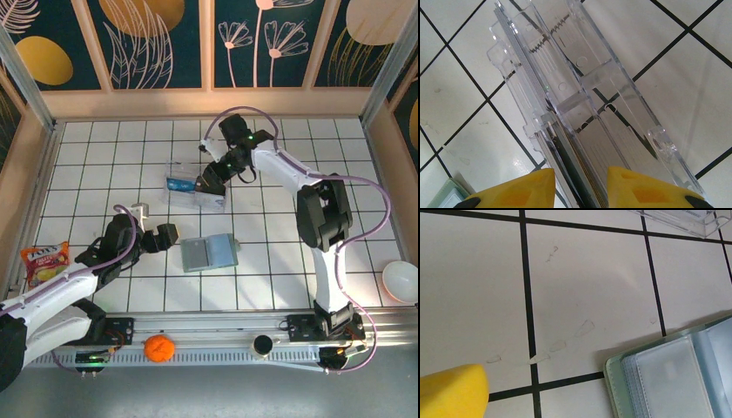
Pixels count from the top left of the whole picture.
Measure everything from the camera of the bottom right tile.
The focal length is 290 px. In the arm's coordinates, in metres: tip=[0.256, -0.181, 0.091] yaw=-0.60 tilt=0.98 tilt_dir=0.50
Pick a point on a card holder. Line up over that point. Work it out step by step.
Card holder: at (687, 390)
Spot straight below the gripper: (531, 382)
Offset right in the picture ≈ 0.105 m
Offset up in the picture ≈ -0.005 m
Picture right, in the arm's axes = (cos(yaw), sin(yaw)) = (cos(-0.60), sin(-0.60)) = (0.825, -0.565)
Picture up, in the arm's axes = (-sin(yaw), cos(yaw)) = (0.565, 0.825)
Move = offset right · picture right + offset up · picture up = 0.105 · (0.825, -0.565) + (-0.005) · (0.565, 0.825) = (0.084, -0.063) m
Target = tip + move = (0.256, -0.181) + (0.084, -0.063) = (0.340, -0.244) m
Distance to move = √(0.084² + (-0.063)²) = 0.105 m
Lined up before moving (within 0.02 m)? 0.105 ≥ 0.02, so no
